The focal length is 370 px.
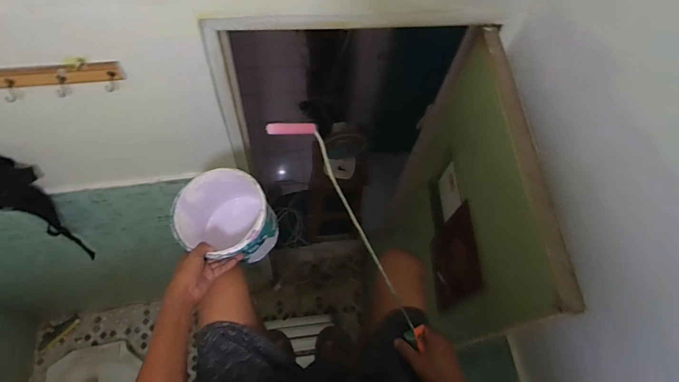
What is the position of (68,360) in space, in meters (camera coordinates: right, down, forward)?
(-1.480, 0.927, 2.031)

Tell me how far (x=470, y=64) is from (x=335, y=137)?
108.5 centimetres

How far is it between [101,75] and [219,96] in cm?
23.9

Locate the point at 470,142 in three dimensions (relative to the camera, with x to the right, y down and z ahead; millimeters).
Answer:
(303, -112, 857)

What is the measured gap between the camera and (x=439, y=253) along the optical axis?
1.05 metres

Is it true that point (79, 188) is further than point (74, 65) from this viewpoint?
Yes

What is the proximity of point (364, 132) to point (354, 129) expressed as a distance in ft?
0.36

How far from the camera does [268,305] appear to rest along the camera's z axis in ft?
8.02

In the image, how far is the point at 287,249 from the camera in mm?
2691

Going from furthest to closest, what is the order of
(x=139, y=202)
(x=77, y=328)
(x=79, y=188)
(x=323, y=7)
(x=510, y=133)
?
1. (x=77, y=328)
2. (x=139, y=202)
3. (x=79, y=188)
4. (x=323, y=7)
5. (x=510, y=133)

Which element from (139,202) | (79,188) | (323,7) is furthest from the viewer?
(139,202)

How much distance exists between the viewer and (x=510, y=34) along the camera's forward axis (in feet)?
2.85

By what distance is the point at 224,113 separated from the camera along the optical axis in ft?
3.10

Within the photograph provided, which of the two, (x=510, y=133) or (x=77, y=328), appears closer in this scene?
(x=510, y=133)

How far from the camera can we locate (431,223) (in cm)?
113.0

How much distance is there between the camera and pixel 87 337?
2.09m

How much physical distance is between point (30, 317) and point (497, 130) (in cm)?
239.2

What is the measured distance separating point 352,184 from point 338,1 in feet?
4.55

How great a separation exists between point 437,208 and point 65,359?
7.132 feet

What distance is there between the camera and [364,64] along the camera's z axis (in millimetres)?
2410

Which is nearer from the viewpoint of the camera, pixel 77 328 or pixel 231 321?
pixel 231 321

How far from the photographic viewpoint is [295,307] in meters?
2.50

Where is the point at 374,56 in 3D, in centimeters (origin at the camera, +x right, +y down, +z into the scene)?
(21.9, -83.2, 229.3)
